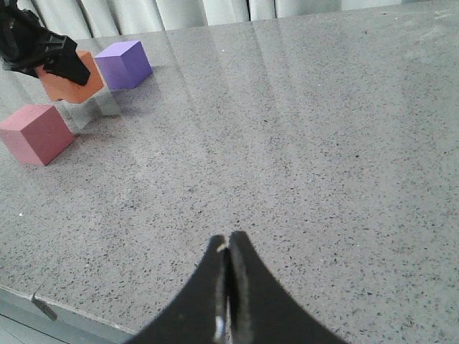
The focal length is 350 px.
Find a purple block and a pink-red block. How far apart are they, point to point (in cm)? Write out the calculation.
Purple block: at (123, 64), depth ≈ 57.4 cm
Pink-red block: at (36, 134), depth ≈ 45.1 cm
Difference across the image ≈ 14.4 cm
Depth difference = 57.4 - 45.1 = 12.3 cm
Total distance = √(difference across the image² + depth difference²) = √(14.4² + 12.3²) = 18.9 cm
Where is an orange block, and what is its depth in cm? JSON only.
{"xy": [59, 89], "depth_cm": 51.8}
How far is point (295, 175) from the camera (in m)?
0.343
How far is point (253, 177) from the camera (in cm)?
35.5
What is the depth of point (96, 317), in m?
0.275
